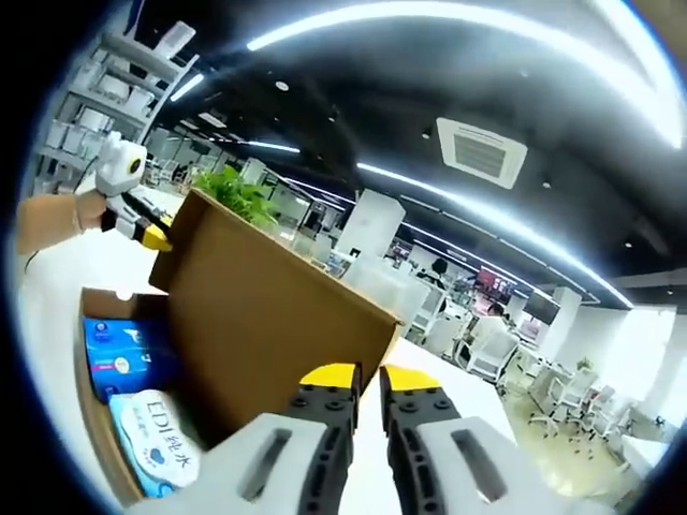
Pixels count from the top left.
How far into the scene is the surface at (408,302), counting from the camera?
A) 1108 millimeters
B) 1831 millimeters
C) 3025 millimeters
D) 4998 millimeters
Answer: A
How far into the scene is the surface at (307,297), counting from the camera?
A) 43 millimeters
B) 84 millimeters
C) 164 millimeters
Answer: C
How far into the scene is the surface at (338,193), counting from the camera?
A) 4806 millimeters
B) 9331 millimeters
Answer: A
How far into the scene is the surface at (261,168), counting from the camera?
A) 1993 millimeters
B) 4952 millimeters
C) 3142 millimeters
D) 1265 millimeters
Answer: B
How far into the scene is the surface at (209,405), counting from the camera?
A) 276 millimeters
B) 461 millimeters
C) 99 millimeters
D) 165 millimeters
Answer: D
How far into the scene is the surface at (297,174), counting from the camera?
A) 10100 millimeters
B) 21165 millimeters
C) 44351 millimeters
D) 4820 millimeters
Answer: D
